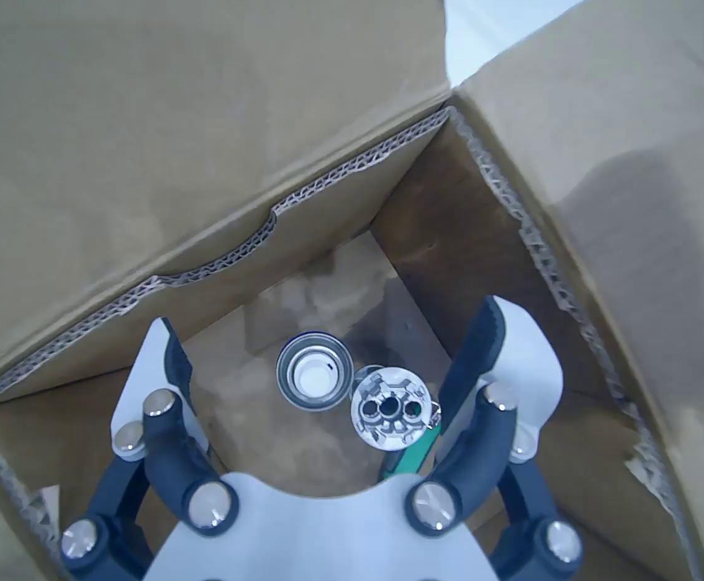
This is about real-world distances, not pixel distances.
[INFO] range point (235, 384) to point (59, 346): 16 centimetres
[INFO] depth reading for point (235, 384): 25 centimetres
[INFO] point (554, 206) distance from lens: 12 centimetres
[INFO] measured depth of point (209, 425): 24 centimetres
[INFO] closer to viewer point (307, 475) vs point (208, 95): point (208, 95)
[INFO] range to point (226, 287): 17 centimetres
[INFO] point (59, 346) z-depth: 10 centimetres
